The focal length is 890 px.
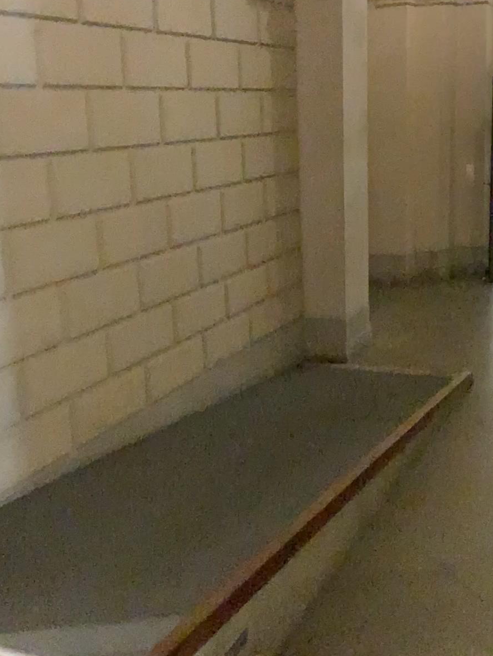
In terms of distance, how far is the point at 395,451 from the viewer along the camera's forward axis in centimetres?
449

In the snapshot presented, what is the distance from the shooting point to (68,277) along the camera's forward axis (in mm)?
4037

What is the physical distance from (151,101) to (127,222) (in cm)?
67

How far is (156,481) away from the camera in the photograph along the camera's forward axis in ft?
13.0

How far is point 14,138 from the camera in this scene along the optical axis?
3646mm

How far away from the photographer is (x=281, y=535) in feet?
10.5

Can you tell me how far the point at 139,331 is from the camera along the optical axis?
15.2 feet

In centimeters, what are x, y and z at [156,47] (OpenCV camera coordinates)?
(-47, -146, 462)

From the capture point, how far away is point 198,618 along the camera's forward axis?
261 cm

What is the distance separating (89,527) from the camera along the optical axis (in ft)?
11.3

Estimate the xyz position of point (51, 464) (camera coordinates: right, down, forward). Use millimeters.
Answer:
(-880, 619, 4028)

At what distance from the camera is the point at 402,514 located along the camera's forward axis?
4.20m

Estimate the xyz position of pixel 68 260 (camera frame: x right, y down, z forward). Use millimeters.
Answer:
(-806, -308, 4028)
